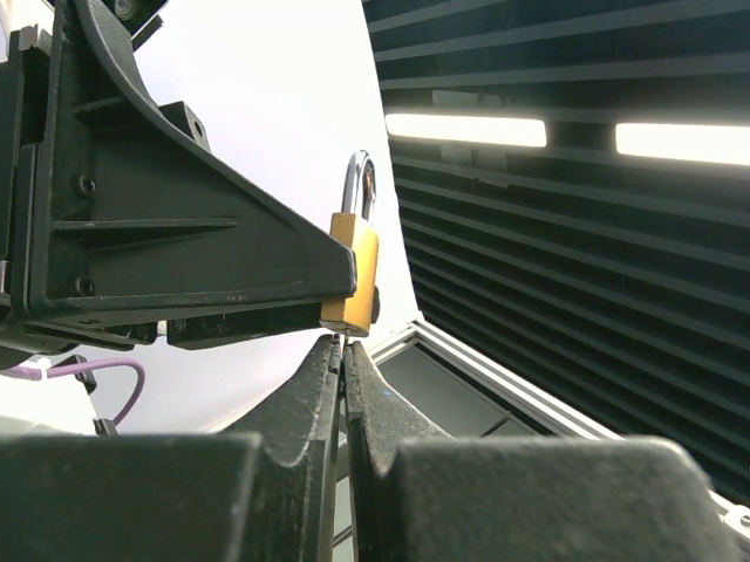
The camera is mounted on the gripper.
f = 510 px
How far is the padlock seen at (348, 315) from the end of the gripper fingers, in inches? Approx. 0.5 in
